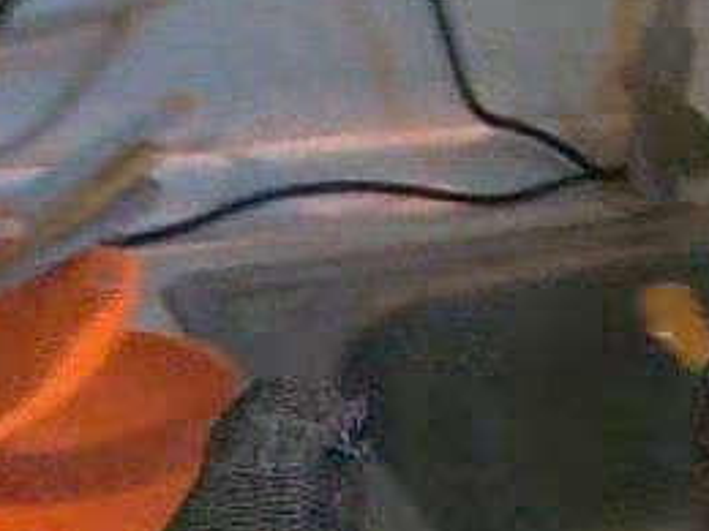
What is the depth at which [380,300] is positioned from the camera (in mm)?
455

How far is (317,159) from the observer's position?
53.5cm

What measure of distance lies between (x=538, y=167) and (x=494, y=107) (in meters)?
0.038

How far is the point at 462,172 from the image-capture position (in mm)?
556

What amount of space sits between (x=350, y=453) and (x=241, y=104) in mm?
440

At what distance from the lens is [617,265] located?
50.5cm

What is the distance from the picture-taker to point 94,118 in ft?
1.600

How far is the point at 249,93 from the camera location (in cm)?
51.6

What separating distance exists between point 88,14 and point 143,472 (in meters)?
0.223

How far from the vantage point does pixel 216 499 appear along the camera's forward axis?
0.255 feet

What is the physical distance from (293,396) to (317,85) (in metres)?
0.445

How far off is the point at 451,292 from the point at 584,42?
7.30 inches

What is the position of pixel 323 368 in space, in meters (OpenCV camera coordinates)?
(-0.011, 0.039, 0.400)

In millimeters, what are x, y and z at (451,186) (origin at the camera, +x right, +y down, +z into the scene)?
(48, -38, 554)

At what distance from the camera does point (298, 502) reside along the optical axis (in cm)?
7.8

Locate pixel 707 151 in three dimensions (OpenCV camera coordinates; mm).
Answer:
(168, -54, 519)

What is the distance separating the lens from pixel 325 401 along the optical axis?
0.092 meters
